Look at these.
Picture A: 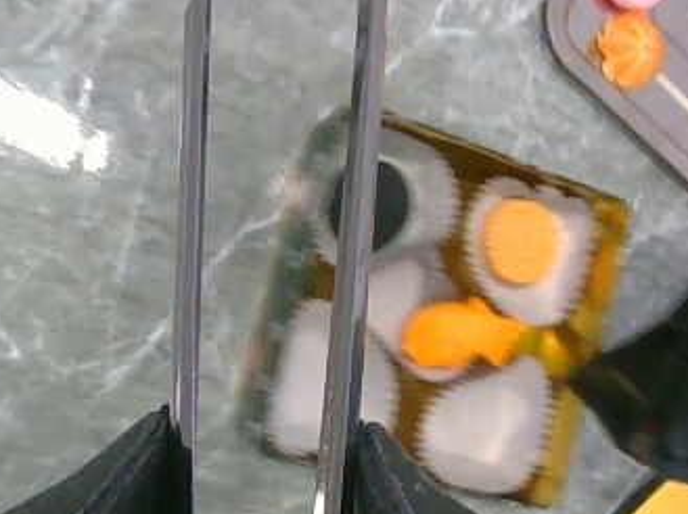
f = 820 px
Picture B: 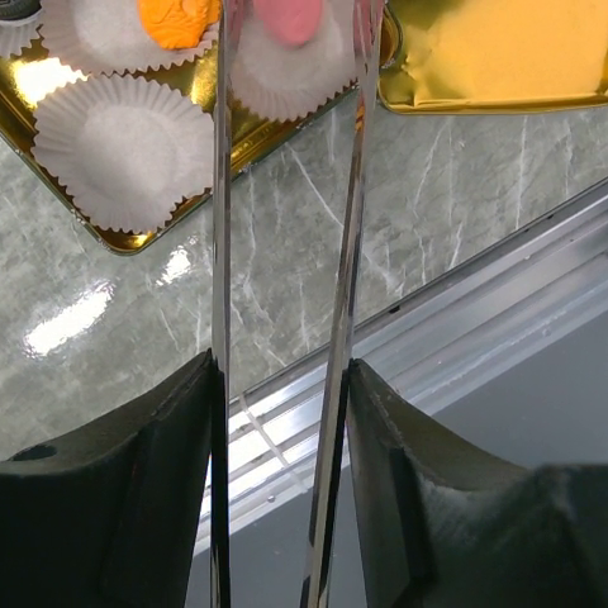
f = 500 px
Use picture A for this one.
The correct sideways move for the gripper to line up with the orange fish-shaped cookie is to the right.
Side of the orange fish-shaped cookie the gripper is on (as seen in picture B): right
